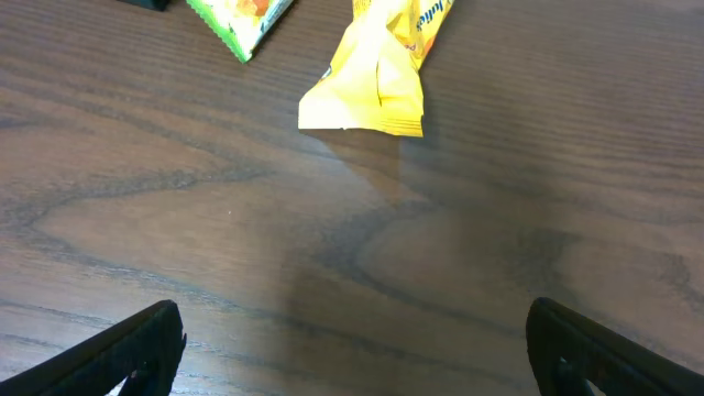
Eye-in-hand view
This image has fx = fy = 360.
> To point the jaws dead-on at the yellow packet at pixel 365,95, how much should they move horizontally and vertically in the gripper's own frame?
right 0.7 cm, then up 4.6 cm
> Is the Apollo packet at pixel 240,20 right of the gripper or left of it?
left
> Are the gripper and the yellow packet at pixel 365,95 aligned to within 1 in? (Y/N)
N
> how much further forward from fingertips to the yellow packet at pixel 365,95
9.2 cm
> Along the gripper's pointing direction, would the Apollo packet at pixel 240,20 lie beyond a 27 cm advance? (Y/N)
N
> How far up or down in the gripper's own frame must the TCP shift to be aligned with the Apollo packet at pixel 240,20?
up 7.8 cm
